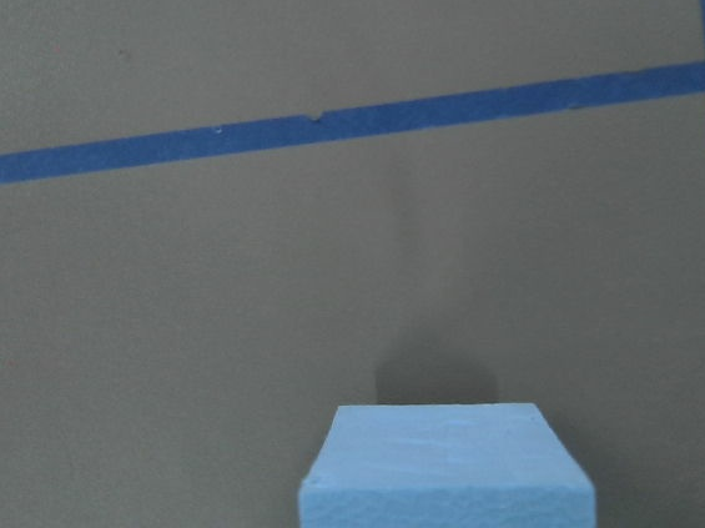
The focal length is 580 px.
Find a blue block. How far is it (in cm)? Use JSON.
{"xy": [394, 466], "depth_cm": 12.8}
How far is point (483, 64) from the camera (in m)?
0.193
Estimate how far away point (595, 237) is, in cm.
19.1
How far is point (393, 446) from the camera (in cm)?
13.9
